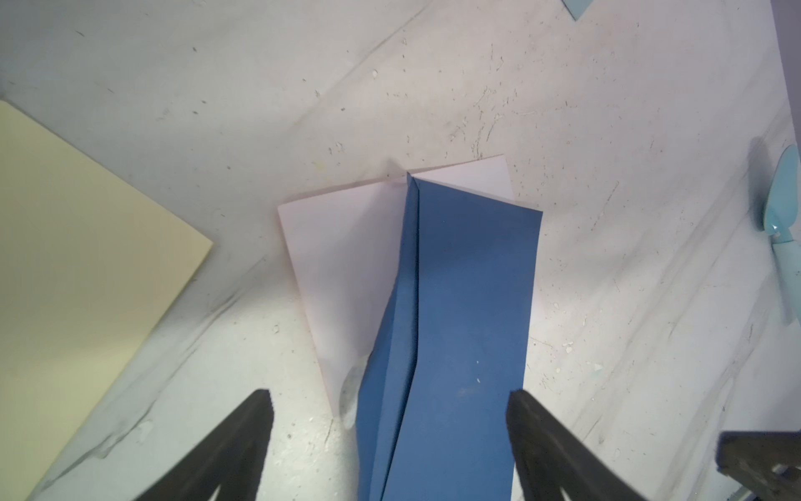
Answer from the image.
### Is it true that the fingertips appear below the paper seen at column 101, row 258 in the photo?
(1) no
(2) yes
(2) yes

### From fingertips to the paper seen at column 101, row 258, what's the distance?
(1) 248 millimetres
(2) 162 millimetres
(2) 162 millimetres

